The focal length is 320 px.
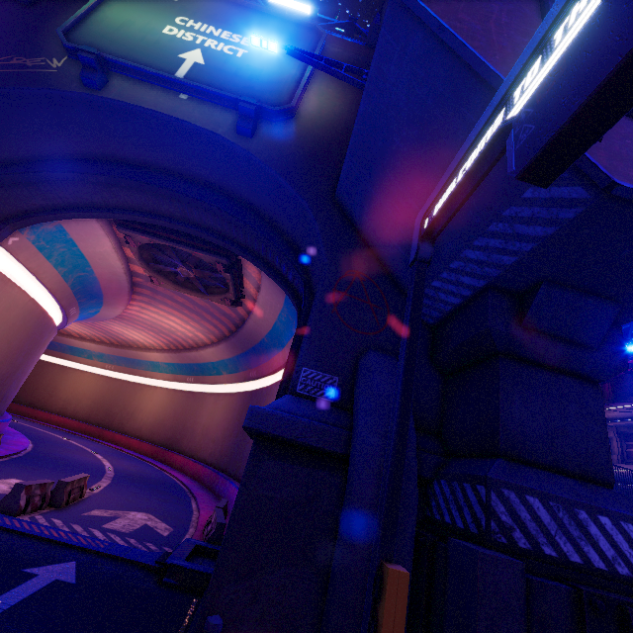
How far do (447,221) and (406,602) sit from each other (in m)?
4.40

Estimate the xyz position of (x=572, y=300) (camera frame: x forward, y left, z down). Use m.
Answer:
(5.99, -4.84, -0.31)

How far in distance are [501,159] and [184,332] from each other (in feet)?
102

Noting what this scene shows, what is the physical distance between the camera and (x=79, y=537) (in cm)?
880

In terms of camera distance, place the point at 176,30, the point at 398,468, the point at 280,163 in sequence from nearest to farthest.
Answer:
the point at 398,468
the point at 280,163
the point at 176,30

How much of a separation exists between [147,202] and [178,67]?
5309mm

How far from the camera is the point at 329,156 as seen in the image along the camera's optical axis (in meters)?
10.6

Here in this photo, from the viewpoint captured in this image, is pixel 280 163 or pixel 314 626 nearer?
pixel 314 626

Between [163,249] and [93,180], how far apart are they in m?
4.22

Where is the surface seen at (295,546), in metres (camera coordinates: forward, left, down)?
(5.80, 0.39, 4.21)

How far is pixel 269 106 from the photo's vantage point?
9.94 m

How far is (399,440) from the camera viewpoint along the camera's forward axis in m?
3.71

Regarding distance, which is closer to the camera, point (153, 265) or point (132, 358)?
point (153, 265)

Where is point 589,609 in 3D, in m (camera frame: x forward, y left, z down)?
(3.95, -3.41, 3.66)

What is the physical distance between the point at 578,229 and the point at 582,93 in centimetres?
348

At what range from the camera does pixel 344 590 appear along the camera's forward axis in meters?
4.69

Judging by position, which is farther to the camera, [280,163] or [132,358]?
[132,358]

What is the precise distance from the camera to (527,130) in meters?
2.62

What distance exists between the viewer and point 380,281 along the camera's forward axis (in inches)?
351

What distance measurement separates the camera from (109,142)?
11.6 m

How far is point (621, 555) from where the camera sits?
15.7 feet

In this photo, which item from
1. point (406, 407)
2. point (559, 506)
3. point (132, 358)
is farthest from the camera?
point (132, 358)

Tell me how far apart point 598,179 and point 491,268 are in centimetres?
221
